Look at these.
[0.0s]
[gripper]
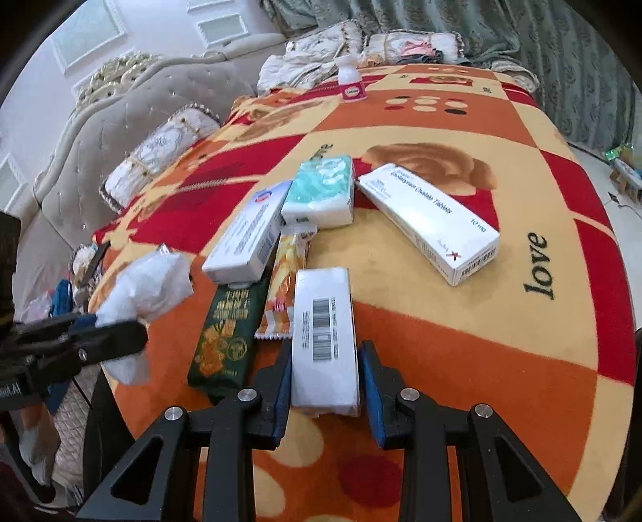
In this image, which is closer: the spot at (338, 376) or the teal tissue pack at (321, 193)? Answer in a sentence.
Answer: Comparing the spot at (338, 376) with the teal tissue pack at (321, 193), the nearer to the camera is the spot at (338, 376).
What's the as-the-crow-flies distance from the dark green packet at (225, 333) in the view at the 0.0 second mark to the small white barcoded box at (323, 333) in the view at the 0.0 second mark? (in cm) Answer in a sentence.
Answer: The estimated distance from the small white barcoded box at (323, 333) in the view at the 0.0 second mark to the dark green packet at (225, 333) in the view at the 0.0 second mark is 7.3 cm.
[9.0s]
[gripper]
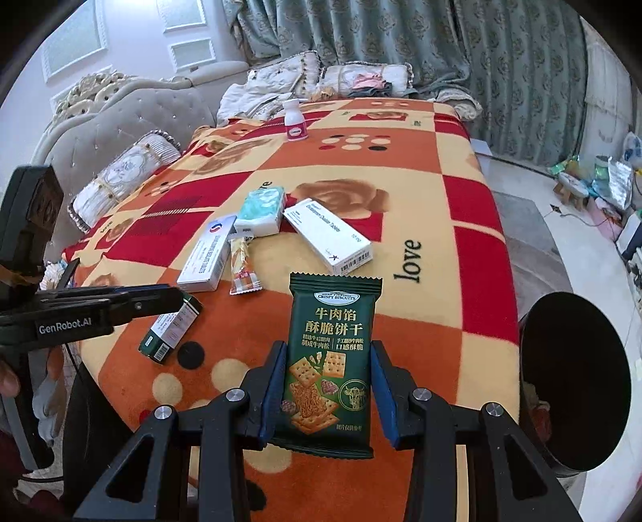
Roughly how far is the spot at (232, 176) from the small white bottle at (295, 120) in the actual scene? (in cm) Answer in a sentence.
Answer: The vector from the spot at (232, 176) to the small white bottle at (295, 120) has a length of 20.4 cm.
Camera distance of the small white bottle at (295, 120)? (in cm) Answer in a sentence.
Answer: The distance from the camera to the small white bottle at (295, 120) is 47.4 cm.
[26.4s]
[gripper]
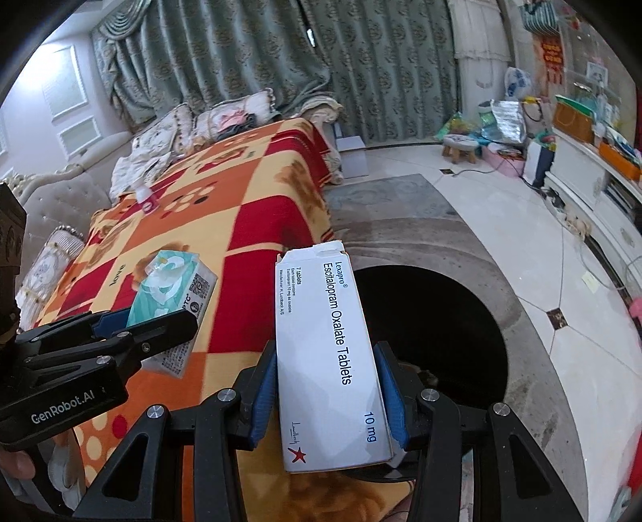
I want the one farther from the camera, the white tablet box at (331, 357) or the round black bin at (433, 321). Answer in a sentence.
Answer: Of the white tablet box at (331, 357) and the round black bin at (433, 321), the more remote from the camera is the round black bin.
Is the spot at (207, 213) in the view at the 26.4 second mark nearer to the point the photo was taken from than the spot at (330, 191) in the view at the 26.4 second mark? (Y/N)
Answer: Y
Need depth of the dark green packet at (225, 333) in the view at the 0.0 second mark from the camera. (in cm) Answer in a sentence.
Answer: Seen from the camera, the dark green packet at (225, 333) in the view at the 0.0 second mark lies at a depth of 14.6 cm.
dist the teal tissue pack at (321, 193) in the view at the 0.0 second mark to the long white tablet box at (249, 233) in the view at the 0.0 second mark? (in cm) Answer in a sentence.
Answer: The estimated distance from the long white tablet box at (249, 233) in the view at the 0.0 second mark to the teal tissue pack at (321, 193) in the view at the 0.0 second mark is 6.1 cm.
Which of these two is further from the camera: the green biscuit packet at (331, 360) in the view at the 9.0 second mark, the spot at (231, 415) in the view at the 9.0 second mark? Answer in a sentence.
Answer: Of the green biscuit packet at (331, 360) in the view at the 9.0 second mark and the spot at (231, 415) in the view at the 9.0 second mark, the one farther from the camera is the green biscuit packet at (331, 360) in the view at the 9.0 second mark.
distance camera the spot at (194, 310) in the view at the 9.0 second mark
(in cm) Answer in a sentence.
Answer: The depth of the spot at (194, 310) in the view at the 9.0 second mark is 21.0 cm.
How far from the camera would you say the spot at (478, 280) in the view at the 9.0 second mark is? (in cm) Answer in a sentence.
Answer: From the lens, the spot at (478, 280) in the view at the 9.0 second mark is about 19.3 cm away.
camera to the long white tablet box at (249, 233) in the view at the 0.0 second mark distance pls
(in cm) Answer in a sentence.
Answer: The long white tablet box at (249, 233) in the view at the 0.0 second mark appears at a camera distance of 16.9 cm.
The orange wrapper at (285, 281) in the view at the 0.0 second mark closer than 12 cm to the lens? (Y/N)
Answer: N
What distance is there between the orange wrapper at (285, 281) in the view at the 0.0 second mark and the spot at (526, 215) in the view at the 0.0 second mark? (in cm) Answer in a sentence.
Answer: As the crow flies, the orange wrapper at (285, 281) in the view at the 0.0 second mark to the spot at (526, 215) in the view at the 0.0 second mark is 18.9 cm.
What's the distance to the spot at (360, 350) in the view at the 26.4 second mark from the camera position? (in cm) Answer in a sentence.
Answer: By my estimate, the spot at (360, 350) in the view at the 26.4 second mark is 9.9 cm from the camera.
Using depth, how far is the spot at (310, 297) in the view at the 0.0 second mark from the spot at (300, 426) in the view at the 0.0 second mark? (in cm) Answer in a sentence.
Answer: The spot at (300, 426) in the view at the 0.0 second mark lies at a distance from the spot at (310, 297) in the view at the 0.0 second mark of about 6.8 cm.
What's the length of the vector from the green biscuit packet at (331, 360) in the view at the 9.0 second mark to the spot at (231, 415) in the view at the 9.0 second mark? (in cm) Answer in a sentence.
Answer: The segment joining the green biscuit packet at (331, 360) in the view at the 9.0 second mark and the spot at (231, 415) in the view at the 9.0 second mark has a length of 5.4 cm.
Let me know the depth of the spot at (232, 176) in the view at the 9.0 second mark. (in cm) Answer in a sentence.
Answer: Looking through the camera, the spot at (232, 176) in the view at the 9.0 second mark is about 43.3 cm away.
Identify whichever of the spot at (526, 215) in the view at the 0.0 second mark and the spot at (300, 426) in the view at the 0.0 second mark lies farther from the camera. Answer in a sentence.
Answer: Ranking the spot at (526, 215) in the view at the 0.0 second mark and the spot at (300, 426) in the view at the 0.0 second mark by depth, the farther comes out as the spot at (526, 215) in the view at the 0.0 second mark.
